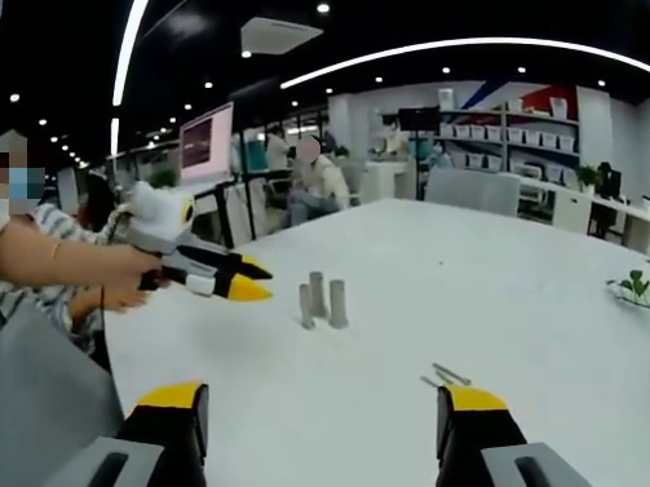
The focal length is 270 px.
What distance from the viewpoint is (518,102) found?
3.570 meters

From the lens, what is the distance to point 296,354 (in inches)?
12.27

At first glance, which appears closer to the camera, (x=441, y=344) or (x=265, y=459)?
(x=265, y=459)

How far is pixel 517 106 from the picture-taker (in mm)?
3614

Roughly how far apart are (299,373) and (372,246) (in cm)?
42.4

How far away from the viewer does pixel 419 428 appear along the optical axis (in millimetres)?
196

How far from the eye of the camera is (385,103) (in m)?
5.431

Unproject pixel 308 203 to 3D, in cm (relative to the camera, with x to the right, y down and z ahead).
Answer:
(-14.5, -35.2, 238.6)

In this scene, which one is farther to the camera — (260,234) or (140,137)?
(140,137)

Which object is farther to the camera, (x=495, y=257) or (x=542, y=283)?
(x=495, y=257)

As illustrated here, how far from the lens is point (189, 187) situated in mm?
762

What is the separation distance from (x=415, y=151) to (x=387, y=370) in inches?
163.94

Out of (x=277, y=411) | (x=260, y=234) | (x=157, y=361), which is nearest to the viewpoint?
(x=277, y=411)

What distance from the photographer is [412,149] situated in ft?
13.210

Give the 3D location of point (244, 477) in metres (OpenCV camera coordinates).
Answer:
(-0.064, 0.190, 0.156)

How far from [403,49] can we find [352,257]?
4.519 m

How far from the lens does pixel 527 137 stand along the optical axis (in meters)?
3.647

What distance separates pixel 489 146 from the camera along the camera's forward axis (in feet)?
14.145

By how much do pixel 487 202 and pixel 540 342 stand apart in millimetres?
861

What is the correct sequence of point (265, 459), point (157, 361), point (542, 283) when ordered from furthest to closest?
point (542, 283)
point (157, 361)
point (265, 459)

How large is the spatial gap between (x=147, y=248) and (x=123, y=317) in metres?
0.260

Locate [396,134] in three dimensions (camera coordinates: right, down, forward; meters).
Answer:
(1.257, -1.932, 4.481)

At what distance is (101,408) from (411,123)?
4370 millimetres
